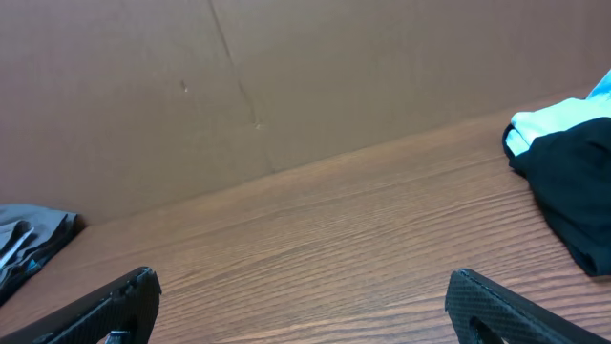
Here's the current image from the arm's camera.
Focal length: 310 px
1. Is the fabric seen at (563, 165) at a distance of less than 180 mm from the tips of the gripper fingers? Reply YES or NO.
NO
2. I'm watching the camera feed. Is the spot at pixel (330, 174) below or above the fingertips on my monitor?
above
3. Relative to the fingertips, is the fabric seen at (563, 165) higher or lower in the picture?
higher
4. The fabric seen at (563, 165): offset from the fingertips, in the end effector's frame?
right 275 mm, down 59 mm, forward 228 mm
